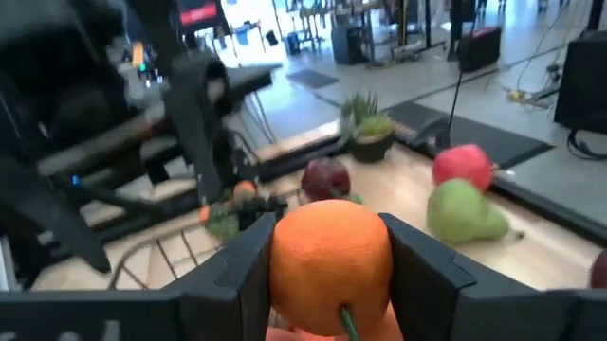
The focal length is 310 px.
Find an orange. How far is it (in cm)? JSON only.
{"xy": [331, 255], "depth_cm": 8.1}
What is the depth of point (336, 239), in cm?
8.3
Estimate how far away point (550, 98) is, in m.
2.394
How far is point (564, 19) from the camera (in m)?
3.518
